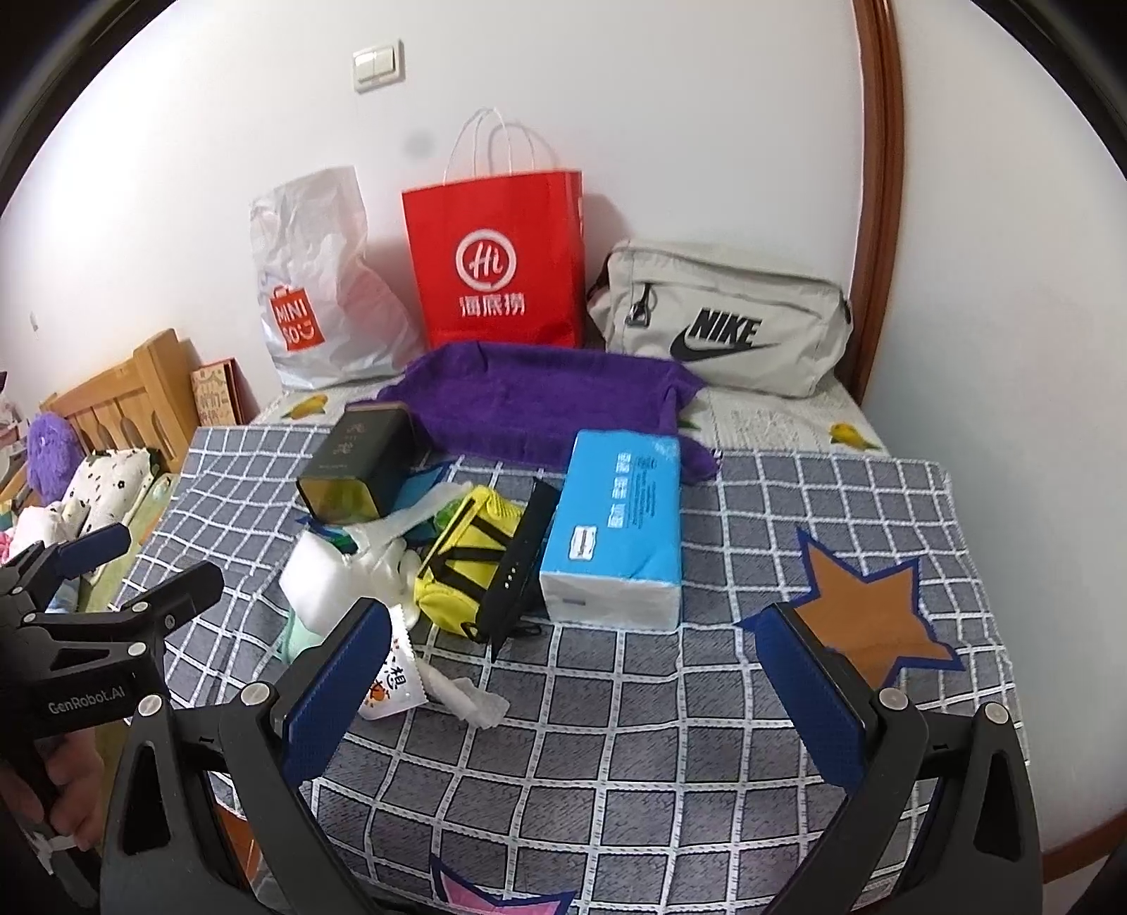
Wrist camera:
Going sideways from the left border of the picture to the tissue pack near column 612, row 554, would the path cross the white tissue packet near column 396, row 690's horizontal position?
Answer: Yes
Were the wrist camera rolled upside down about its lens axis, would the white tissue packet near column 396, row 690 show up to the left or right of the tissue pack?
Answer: Right
